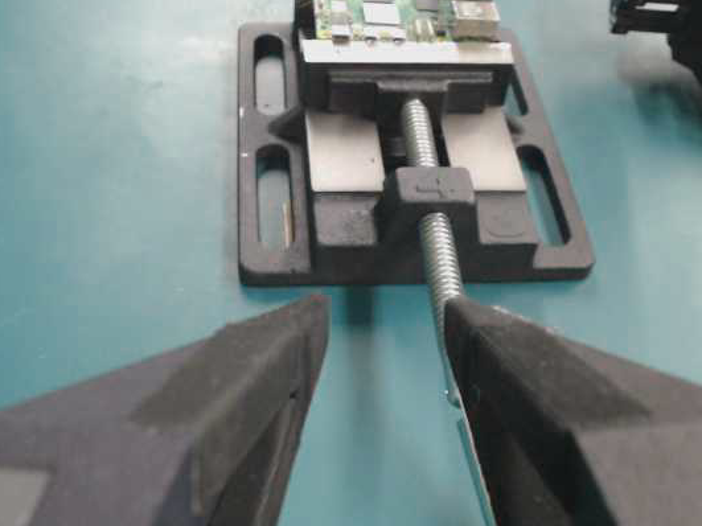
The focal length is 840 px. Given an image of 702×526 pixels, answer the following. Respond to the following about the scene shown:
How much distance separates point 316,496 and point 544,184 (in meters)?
0.213

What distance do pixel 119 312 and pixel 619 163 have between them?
27.8 centimetres

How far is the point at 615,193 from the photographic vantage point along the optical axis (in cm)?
44.8

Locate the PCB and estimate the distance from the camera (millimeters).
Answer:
(395, 0), 445 millimeters

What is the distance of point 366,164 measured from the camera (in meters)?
0.398

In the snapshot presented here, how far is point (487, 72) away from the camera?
0.414 meters

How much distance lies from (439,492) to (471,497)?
1.3cm

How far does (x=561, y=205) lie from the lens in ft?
1.388

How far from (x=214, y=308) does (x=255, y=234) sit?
0.130ft

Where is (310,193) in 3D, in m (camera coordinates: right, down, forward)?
(-0.019, -0.032, 0.390)

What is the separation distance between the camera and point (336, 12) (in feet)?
1.400

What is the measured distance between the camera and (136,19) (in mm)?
511

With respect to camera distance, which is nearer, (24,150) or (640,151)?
(24,150)

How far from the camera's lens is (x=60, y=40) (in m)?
0.490

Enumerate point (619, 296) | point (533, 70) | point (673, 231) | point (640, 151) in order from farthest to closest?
point (533, 70)
point (640, 151)
point (673, 231)
point (619, 296)

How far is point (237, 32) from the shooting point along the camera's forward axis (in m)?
0.509

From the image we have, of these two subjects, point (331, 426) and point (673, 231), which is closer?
point (331, 426)

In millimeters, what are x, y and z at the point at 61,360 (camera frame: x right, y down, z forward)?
(-119, 40, 347)
